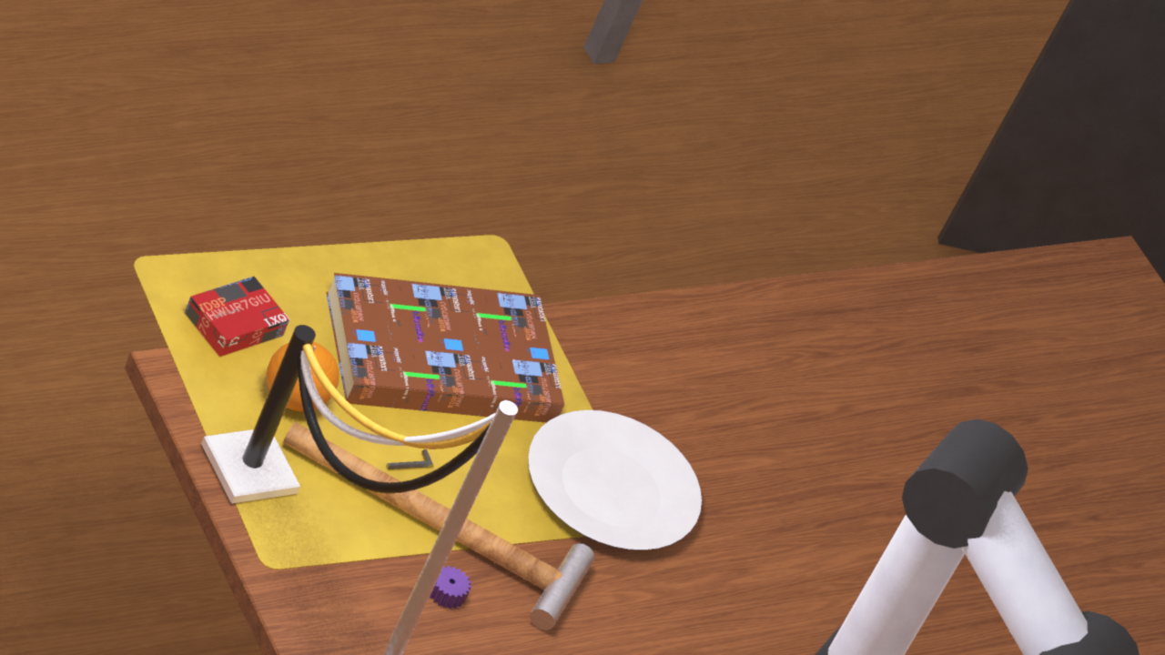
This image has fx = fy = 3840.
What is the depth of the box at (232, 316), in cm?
416.4
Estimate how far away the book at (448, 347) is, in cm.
415.4
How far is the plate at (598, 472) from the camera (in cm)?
403.0
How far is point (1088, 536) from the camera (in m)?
4.230
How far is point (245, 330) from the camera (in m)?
3.974
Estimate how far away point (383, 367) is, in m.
4.000
